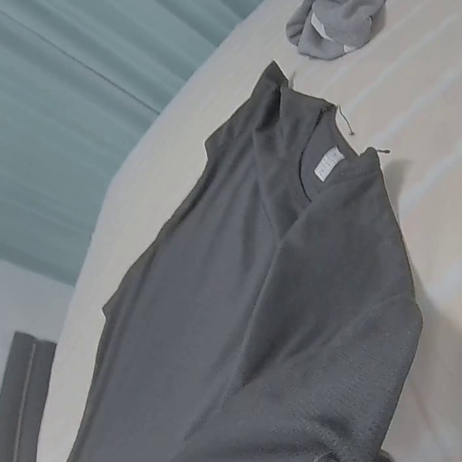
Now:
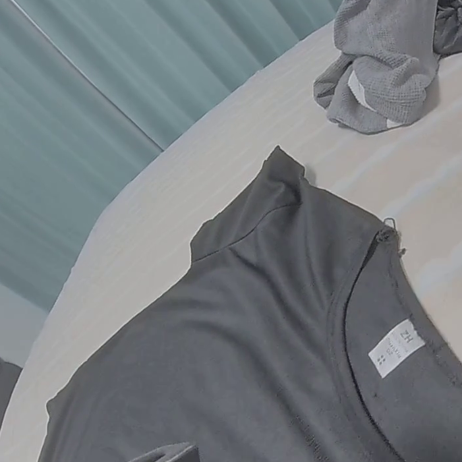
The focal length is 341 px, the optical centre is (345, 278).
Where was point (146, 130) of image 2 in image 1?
[142, 98]
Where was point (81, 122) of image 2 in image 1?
[79, 102]
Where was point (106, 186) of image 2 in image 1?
[112, 158]
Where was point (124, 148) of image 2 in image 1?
[123, 120]
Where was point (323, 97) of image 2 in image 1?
[294, 37]
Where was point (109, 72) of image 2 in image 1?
[97, 50]
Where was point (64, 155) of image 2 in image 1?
[67, 137]
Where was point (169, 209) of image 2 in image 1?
[178, 156]
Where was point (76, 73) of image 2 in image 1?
[66, 57]
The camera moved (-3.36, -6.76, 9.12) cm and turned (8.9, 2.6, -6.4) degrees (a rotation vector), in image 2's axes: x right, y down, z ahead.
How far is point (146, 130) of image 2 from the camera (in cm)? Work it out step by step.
Match in image 1: (142, 98)
Lens distortion: too large to triangulate
Depth by eye ≈ 135.8 cm
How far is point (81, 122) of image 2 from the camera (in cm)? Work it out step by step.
Match in image 1: (79, 102)
Lens distortion: too large to triangulate
Depth by eye ≈ 123.8 cm
